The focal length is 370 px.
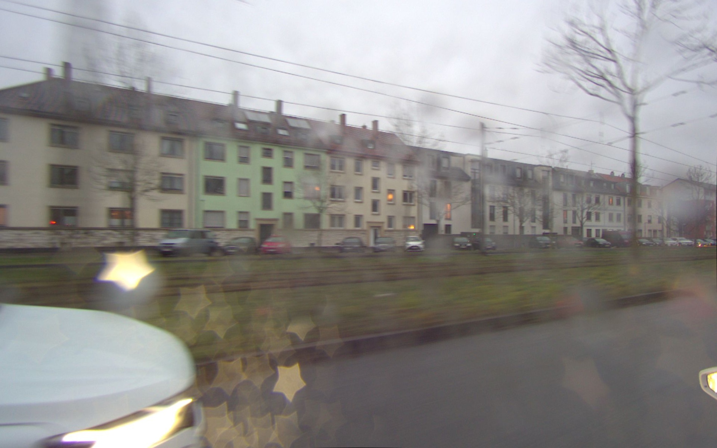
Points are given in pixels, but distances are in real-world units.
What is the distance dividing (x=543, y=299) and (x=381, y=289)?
3192mm

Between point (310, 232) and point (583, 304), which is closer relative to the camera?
point (583, 304)

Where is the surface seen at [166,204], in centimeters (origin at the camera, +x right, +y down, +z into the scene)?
(-1738, -194, 3283)

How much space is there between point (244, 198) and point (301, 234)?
6.88 metres

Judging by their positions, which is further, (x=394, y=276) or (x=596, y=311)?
(x=394, y=276)

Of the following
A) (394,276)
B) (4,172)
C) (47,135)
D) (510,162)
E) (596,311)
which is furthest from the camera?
(510,162)

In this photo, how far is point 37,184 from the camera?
28.4 m

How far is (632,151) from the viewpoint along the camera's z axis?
10.8 metres

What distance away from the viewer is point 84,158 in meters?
29.9

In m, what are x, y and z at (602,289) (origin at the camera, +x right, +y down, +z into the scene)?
(5.29, 1.33, 8.06)

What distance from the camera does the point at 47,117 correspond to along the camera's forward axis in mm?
28707

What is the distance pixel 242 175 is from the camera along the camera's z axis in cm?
3623

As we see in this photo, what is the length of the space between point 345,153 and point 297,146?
19.2 feet

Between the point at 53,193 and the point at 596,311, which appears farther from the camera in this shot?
the point at 53,193

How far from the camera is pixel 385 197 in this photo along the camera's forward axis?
44.8m

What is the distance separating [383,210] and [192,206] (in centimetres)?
2109

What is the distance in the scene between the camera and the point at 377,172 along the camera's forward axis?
4405 centimetres

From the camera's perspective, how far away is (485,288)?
308 inches

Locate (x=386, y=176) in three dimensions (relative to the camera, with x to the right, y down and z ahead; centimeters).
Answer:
(308, -589, 4480)

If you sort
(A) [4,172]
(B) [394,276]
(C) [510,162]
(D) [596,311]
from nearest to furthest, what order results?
(D) [596,311] → (B) [394,276] → (A) [4,172] → (C) [510,162]

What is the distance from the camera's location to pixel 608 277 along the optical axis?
9594mm

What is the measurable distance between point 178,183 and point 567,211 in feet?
199

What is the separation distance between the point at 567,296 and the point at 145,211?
33.7 meters
